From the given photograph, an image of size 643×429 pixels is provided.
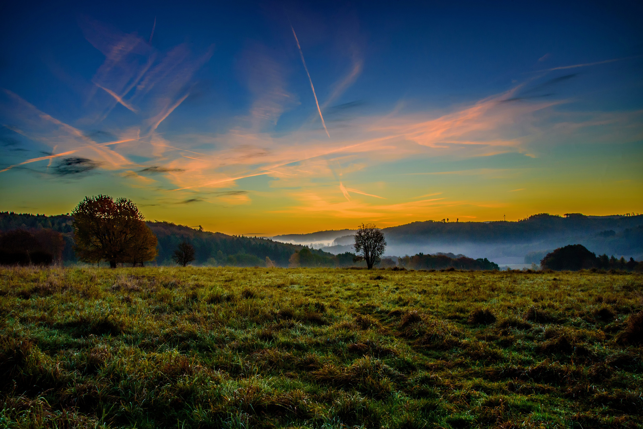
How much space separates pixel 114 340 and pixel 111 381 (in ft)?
6.99

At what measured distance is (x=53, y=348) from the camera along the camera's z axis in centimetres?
550

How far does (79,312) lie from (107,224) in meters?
35.7

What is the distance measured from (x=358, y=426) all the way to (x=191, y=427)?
2.22 metres

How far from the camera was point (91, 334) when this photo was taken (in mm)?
6125

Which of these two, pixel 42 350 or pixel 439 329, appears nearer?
pixel 42 350

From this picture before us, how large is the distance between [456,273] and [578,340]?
2350 cm

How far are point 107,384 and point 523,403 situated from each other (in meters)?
6.59

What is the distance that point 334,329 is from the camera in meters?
7.66

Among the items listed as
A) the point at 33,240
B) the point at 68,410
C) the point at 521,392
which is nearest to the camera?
the point at 68,410

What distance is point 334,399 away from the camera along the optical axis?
435 cm

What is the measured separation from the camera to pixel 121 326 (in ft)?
22.2

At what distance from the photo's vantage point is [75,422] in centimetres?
330

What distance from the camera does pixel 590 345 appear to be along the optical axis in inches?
254

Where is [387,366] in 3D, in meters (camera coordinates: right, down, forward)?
(1.32, 3.05, 5.44)

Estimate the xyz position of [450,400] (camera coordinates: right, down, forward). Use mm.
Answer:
(2160, 3125, 4535)

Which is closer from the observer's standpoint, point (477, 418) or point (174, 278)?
point (477, 418)

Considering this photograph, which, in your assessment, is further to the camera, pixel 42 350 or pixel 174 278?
pixel 174 278

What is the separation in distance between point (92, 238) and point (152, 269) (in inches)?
900

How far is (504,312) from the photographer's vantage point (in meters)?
9.46

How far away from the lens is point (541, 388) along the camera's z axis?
4871 mm

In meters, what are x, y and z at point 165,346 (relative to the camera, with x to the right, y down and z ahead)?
(-3.45, 2.93, 6.01)

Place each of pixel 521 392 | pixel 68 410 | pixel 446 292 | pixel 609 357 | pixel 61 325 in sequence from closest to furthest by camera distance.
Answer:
pixel 68 410 < pixel 521 392 < pixel 609 357 < pixel 61 325 < pixel 446 292
